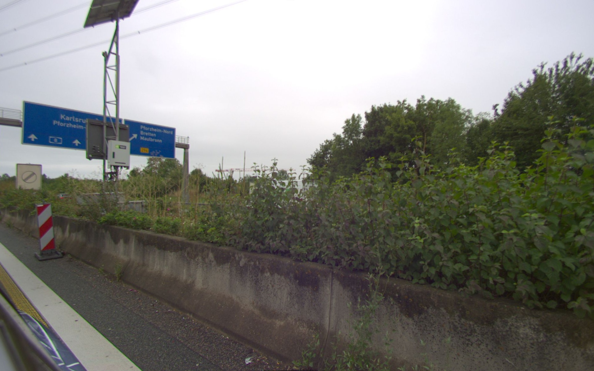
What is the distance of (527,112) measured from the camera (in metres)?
22.3

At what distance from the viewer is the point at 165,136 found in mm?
41880

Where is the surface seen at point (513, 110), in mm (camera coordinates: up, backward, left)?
(5947, -25534, -18258)

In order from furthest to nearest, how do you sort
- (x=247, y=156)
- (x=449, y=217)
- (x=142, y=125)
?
(x=142, y=125) → (x=247, y=156) → (x=449, y=217)

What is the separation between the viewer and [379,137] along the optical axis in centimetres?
3460

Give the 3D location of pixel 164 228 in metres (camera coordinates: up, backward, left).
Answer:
(-0.69, -5.04, 2.09)

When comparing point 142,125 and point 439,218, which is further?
point 142,125

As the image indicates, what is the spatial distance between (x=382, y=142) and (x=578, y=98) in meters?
15.1

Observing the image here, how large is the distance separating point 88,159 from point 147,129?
34422mm

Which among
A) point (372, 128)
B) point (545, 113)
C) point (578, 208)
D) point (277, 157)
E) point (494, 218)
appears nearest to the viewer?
point (578, 208)

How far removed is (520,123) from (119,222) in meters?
26.9

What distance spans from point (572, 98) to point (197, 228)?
88.9 feet

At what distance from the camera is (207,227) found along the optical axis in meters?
5.95

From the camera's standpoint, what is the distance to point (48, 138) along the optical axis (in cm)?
3230

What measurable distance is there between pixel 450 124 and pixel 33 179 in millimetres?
31086

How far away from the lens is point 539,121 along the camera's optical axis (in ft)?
73.2

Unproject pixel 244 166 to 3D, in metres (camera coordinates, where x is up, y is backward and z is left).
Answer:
(0.23, -4.00, 0.62)

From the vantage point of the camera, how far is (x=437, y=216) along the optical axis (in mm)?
2478

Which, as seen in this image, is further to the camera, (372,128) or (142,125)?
(142,125)

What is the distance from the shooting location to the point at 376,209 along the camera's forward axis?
9.55 feet

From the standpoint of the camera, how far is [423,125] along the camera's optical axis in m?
33.3

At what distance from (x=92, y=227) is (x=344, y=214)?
19.1 feet
